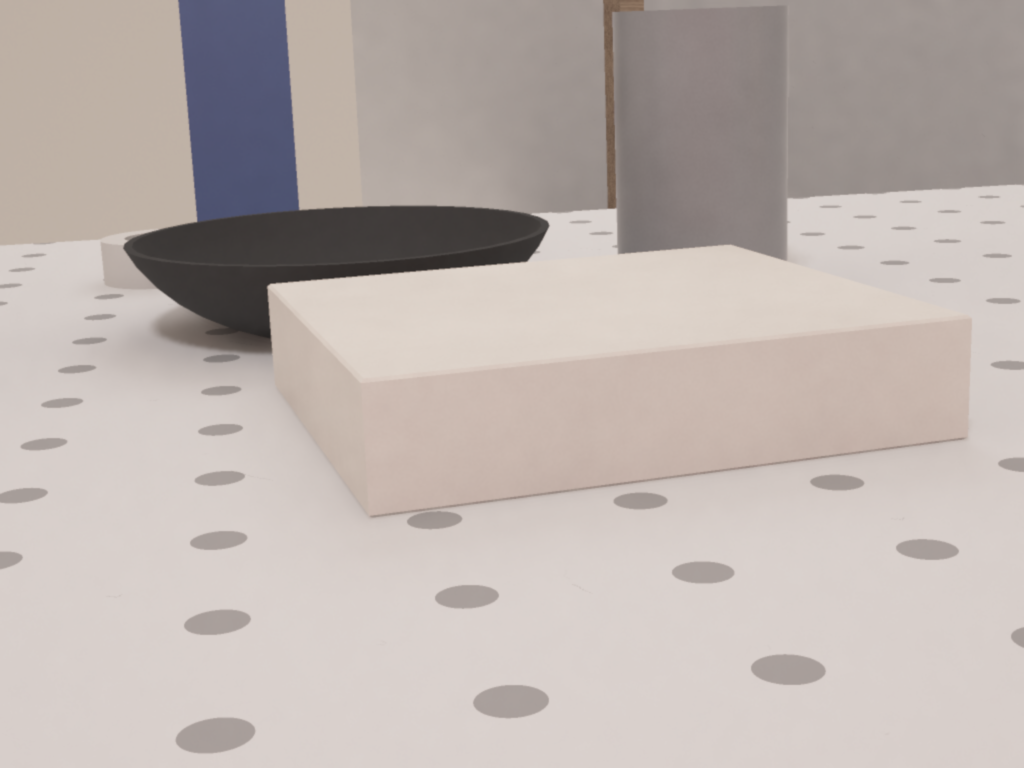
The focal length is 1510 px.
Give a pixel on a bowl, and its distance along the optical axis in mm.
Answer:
(320, 244), 613 mm

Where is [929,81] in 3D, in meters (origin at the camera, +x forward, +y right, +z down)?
(3.886, 1.074, -0.778)

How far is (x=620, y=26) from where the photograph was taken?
554 mm

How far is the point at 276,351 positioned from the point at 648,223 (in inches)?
6.68

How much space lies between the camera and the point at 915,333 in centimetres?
36.6

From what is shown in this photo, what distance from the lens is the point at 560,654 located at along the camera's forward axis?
260 millimetres

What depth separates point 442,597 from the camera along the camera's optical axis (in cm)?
28.7

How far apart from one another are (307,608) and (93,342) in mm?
282

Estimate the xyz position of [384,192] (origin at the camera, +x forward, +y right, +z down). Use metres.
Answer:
(5.882, -0.496, -0.745)

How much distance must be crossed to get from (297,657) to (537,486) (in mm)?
96

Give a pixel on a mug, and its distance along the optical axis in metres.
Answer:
(701, 128), 0.541 metres

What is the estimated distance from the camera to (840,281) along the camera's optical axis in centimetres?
42.2

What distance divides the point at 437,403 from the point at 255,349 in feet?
0.64

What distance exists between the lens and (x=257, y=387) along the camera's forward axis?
46.1cm

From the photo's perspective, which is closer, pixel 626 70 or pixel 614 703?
pixel 614 703

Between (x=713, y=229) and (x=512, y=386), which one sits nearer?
(x=512, y=386)

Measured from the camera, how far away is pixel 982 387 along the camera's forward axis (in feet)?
1.41

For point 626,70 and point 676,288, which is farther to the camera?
point 626,70

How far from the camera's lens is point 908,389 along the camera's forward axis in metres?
0.37
